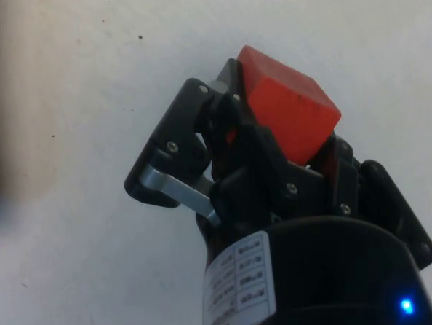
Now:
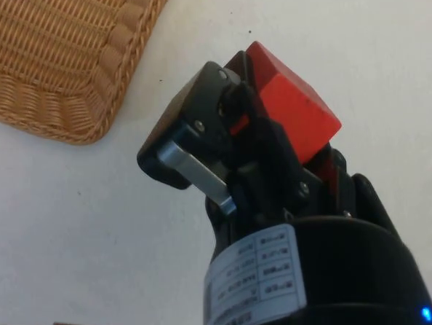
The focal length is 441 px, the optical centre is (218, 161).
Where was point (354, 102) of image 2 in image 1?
[331, 80]
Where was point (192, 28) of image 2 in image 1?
[59, 59]
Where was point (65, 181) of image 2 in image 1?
[2, 278]
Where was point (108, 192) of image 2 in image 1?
[57, 277]
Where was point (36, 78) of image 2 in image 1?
out of view
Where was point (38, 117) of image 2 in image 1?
out of view
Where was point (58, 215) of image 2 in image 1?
[14, 314]
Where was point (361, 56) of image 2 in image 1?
[317, 15]
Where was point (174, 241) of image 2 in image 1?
[162, 307]
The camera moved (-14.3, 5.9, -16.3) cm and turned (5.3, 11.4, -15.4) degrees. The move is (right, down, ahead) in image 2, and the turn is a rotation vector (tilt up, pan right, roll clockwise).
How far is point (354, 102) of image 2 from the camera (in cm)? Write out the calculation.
Same point in image 1: (331, 80)
Lens distortion: small
With the camera's turn undone = (331, 80) rotated by (-5.3, -11.4, 15.4) degrees = (252, 143)
Parallax in x = 252 − 354 = -102 px
Pixels from centre = 252 − 218 = 34 px
Depth = (focal length × move right − pixels from centre × move ahead) ÷ parallax = (441 × (-14.3) − 34 × (-16.3)) ÷ (-102) = (-6306.3 − (-554.2)) ÷ (-102) = -5752.1 ÷ (-102) = 56.4 cm
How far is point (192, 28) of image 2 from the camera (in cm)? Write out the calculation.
Same point in image 1: (59, 59)
Lens distortion: small
With the camera's turn undone = (59, 59) rotated by (-5.3, -11.4, 15.4) degrees = (-12, 41)
Parallax in x = -12 − 192 = -204 px
Pixels from centre = -12 − 218 = -230 px
Depth = (focal length × move right − pixels from centre × move ahead) ÷ parallax = (441 × (-14.3) − (-230) × (-16.3)) ÷ (-204) = (-6306.3 − 3749) ÷ (-204) = -10055.3 ÷ (-204) = 49.3 cm
